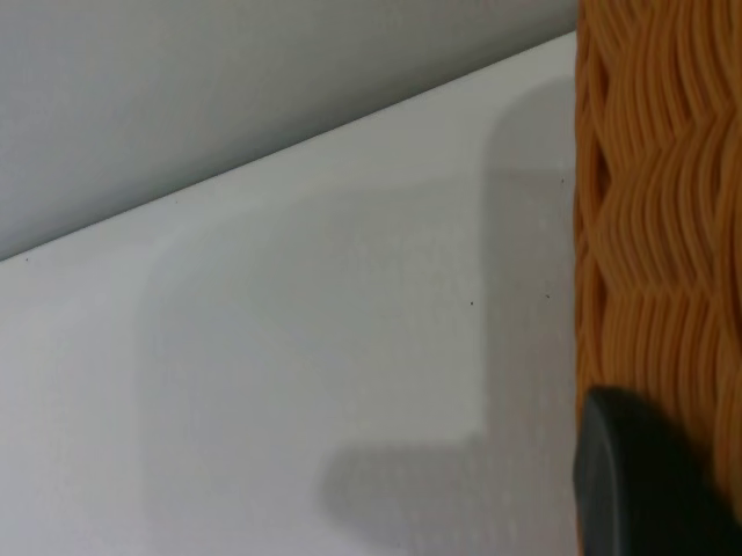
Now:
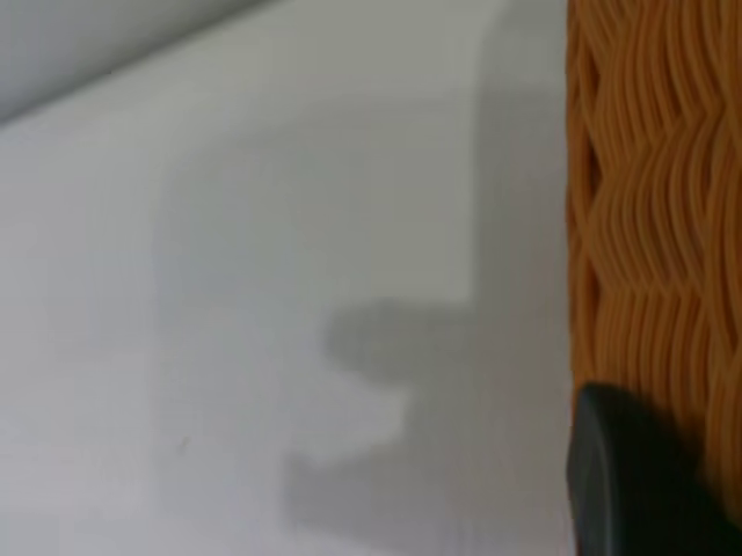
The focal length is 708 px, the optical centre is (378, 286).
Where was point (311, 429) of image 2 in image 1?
out of view
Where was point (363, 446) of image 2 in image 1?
out of view
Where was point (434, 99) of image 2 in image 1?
[440, 241]
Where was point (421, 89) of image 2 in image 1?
[427, 231]
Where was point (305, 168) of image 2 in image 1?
[300, 307]
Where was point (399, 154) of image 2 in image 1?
[401, 297]
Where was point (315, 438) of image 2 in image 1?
out of view
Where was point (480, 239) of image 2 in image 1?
[488, 393]
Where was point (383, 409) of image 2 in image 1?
out of view
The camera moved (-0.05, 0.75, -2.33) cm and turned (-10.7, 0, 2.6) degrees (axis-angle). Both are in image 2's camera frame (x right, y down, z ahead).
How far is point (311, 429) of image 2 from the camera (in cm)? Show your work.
In image 1: out of view, so can't triangulate
Depth by eye: about 26.2 cm
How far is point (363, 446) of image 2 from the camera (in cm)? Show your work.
In image 1: out of view, so can't triangulate
Depth by eye: about 25.9 cm
